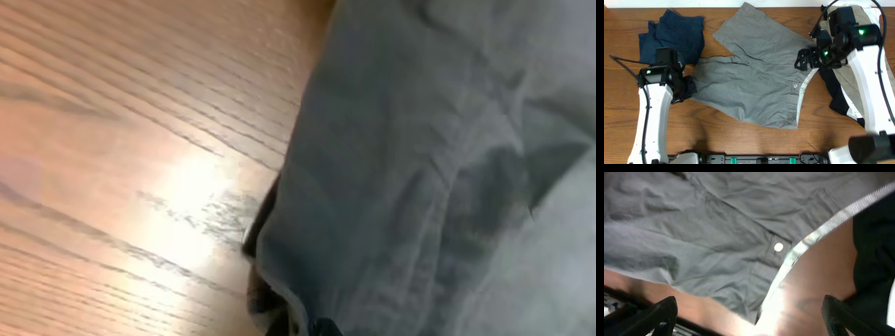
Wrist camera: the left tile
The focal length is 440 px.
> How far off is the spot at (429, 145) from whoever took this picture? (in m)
Approx. 0.24 metres
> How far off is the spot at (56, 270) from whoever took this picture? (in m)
Approx. 0.25 metres
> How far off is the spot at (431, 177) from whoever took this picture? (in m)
Approx. 0.24 metres
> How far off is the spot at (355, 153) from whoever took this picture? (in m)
Approx. 0.23 metres
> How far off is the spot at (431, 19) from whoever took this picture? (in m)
Approx. 0.22 metres
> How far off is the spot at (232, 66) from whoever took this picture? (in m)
Approx. 0.22 metres
